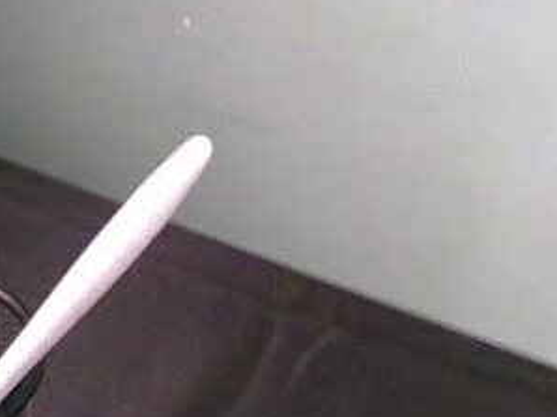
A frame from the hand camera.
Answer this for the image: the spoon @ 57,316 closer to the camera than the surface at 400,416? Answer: Yes.
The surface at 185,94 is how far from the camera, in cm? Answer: It's roughly 81.2 cm from the lens.
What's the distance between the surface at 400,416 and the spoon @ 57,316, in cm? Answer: That's roughly 22.9 cm.
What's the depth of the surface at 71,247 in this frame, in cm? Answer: Roughly 43.9 cm.
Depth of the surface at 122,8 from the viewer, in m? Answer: 0.797 m from the camera.
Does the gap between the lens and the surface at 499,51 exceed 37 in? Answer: No.
